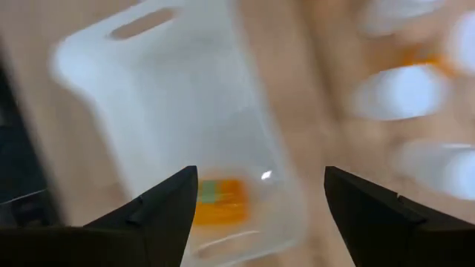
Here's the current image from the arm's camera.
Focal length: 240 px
[request] Compared with the gripper, is the white bottle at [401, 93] farther left? Return a boolean.
[reply] false
[request] Relative to the white bottle at [401, 93], how far left/right, up/down and forward/back is the white cap at [461, 41], using the camera's directions? Measure in inches. Count right and up and forward as positive.
[reply] +1.2, +1.4, -0.7
